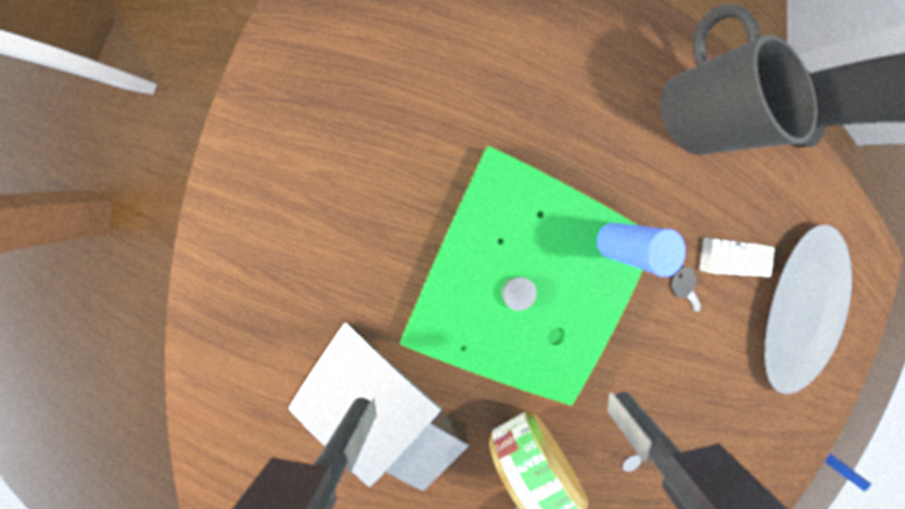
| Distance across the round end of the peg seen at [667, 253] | 2.4 cm |
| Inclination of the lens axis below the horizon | 82 deg |
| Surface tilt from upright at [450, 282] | 90 deg |
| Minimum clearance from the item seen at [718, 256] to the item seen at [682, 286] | 0.8 cm |
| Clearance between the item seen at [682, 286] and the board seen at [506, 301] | 3.8 cm |
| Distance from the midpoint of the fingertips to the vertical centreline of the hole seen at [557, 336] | 5.6 cm |
